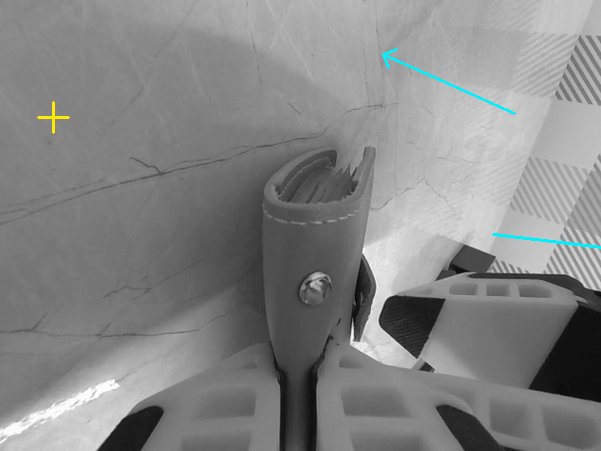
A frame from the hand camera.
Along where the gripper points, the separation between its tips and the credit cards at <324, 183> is 1.4 inches.
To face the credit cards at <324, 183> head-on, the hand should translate 0.3 inches to the right and 1.4 inches up.
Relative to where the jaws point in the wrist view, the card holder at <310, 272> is 1.3 inches up.
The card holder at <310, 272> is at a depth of 2.8 inches.
